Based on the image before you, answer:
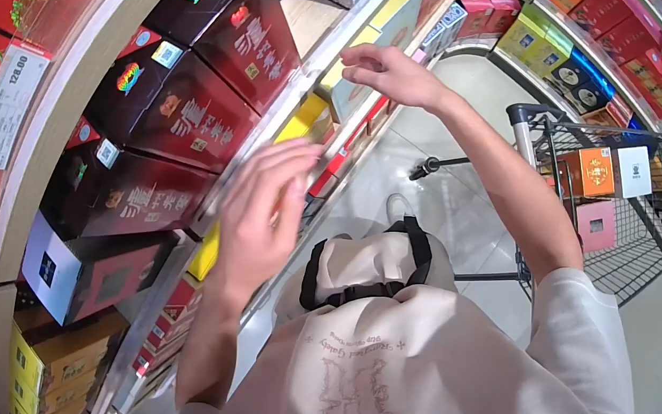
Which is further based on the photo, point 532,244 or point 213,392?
point 213,392

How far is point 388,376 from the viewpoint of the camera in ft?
0.90

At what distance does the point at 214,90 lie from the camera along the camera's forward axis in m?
0.49

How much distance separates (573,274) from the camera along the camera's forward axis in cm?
27.2

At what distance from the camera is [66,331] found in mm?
430

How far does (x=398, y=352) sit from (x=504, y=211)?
202 mm

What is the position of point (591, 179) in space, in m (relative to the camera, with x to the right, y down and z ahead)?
(0.673, -0.067, 0.647)

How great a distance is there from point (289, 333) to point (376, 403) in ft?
0.53

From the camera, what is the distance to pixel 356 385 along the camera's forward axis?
277 mm

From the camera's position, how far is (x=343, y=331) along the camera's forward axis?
35.1 centimetres

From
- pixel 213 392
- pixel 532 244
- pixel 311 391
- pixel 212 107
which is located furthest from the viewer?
pixel 212 107

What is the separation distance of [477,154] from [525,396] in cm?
25.9

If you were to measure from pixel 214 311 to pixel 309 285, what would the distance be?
0.21 metres

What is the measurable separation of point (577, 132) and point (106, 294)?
1726 mm

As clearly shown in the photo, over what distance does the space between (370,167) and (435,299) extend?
1.08 meters

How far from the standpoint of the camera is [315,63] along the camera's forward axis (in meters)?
0.56

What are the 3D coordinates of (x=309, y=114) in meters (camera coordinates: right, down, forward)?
(-0.042, -0.184, 0.636)

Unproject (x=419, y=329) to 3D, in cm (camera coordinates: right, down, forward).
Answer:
(9.8, 13.5, 33.5)

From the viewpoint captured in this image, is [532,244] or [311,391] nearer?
[311,391]

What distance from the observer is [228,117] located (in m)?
0.52

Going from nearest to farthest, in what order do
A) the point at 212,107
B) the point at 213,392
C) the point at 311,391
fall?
the point at 311,391, the point at 213,392, the point at 212,107

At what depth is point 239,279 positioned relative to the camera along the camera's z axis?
305 millimetres

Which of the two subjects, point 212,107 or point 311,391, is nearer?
point 311,391
